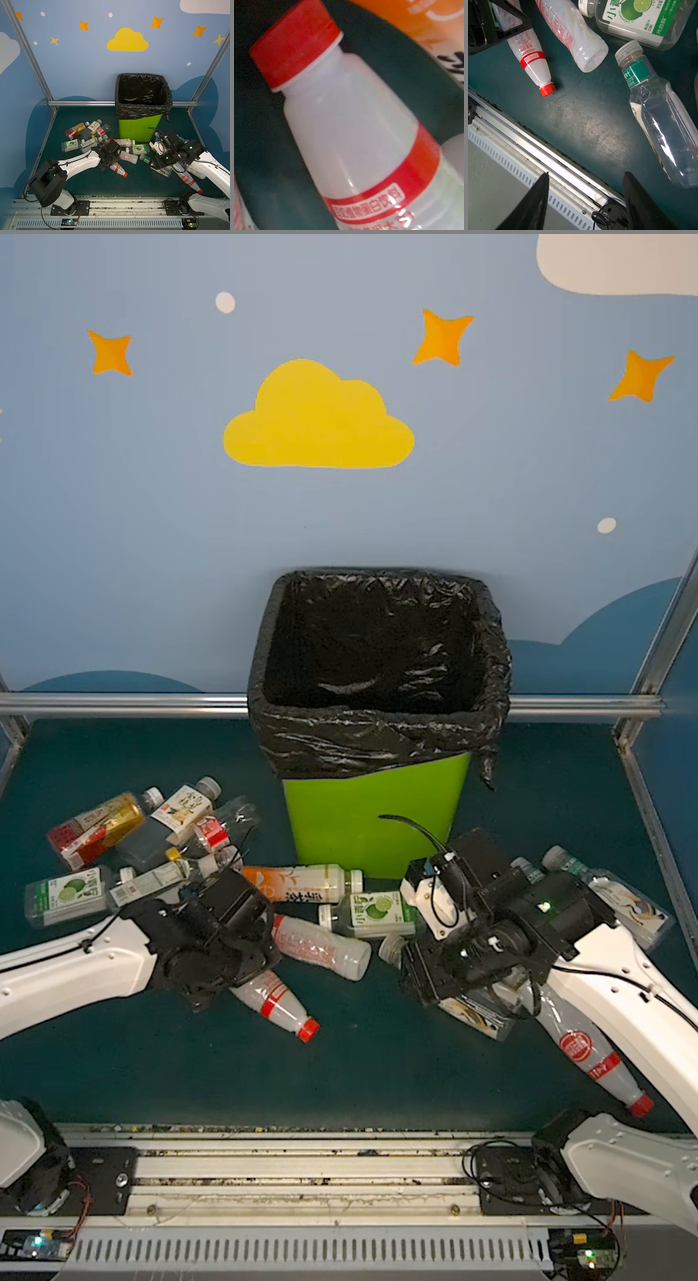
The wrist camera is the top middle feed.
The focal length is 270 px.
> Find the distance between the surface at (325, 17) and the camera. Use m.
Somewhere near 0.104 m.
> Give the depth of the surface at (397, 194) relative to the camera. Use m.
About 0.103 m from the camera.
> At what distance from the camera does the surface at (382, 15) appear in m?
I'd estimate 0.112 m.
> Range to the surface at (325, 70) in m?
The surface at (325, 70) sits about 0.099 m away.
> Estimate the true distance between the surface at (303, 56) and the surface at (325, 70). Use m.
Around 0.009 m.
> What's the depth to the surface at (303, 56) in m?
Roughly 0.097 m.
